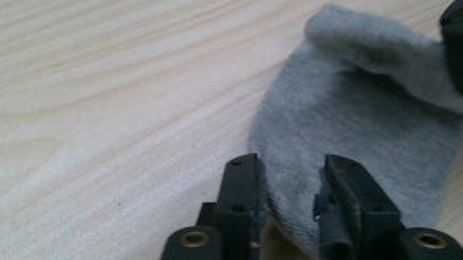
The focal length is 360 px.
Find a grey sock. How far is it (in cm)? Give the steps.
Location: (364, 104)
Edge pixels: (277, 79), (440, 196)
Apparent span = √((440 − 277)² + (196 − 79)²) = 201 px
Physical span ≈ 7.6 cm
Depth = focal length × physical span / apparent span = 360 × 7.6 / 201 = 13.6 cm
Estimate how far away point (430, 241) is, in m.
0.071
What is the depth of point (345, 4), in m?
0.181
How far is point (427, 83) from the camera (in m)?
0.125
